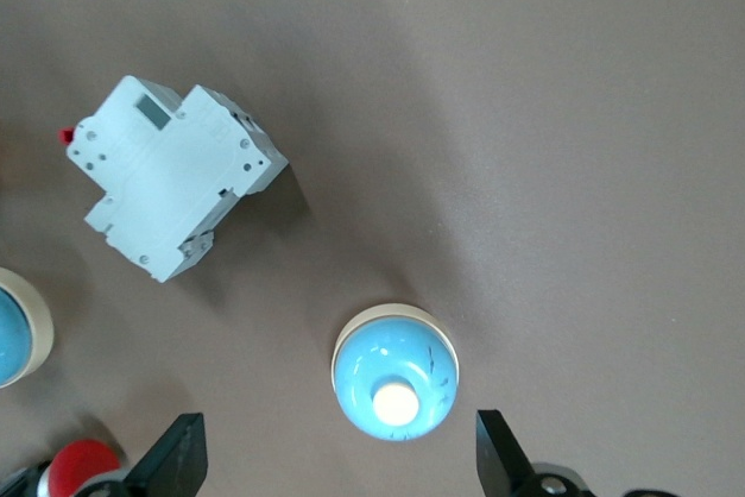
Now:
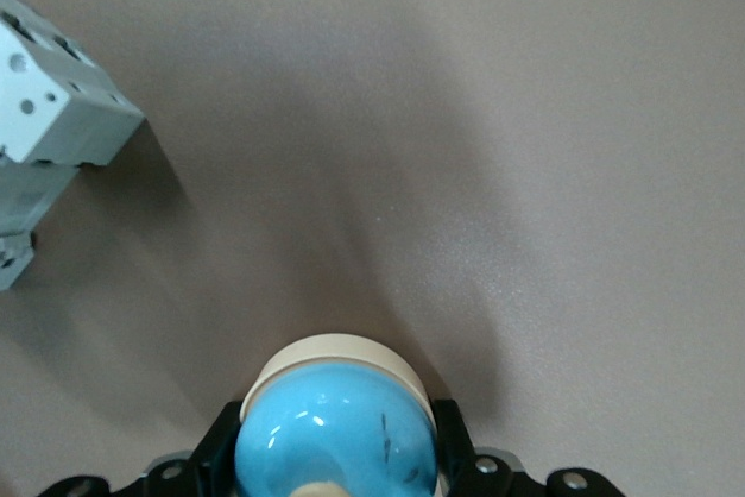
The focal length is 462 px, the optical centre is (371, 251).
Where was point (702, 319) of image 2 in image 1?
[630, 302]
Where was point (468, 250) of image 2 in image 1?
[484, 252]
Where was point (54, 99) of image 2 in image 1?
[262, 163]
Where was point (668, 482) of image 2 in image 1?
[604, 406]
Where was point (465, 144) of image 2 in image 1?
[486, 187]
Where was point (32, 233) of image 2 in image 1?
[214, 231]
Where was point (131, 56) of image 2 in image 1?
[283, 125]
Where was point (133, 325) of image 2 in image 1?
[271, 290]
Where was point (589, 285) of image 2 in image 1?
[559, 278]
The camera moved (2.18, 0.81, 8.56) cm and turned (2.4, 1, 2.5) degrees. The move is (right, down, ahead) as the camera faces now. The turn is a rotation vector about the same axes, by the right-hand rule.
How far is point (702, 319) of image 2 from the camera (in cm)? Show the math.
Same point in image 1: (630, 302)
Lens distortion: small
Corrected for the turn = (630, 302) rotated by (-2.4, -1, -2.5) degrees = (623, 310)
Parallax in x = 623 - 702 = -79 px
Pixels from centre = 623 - 371 = 252 px
Depth = (focal length × move right - pixels from centre × move ahead) / parallax = (462 × 2.18 - 252 × 8.56) / (-79) = (1007.16 - 2157.12) / (-79) = -1149.96 / (-79) = 14.6 cm
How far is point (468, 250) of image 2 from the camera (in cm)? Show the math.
Same point in image 1: (484, 252)
Lens distortion: small
Corrected for the turn = (484, 252) rotated by (-2.4, -1, -2.5) degrees = (476, 267)
Parallax in y = 267 - 250 = 17 px
Pixels from centre = 267 - 251 = 16 px
Depth = (focal length × move down - pixels from centre × move ahead) / parallax = (462 × 0.81 - 16 × 8.56) / 17 = (374.22 - 136.96) / 17 = 237.26 / 17 = 14.0 cm
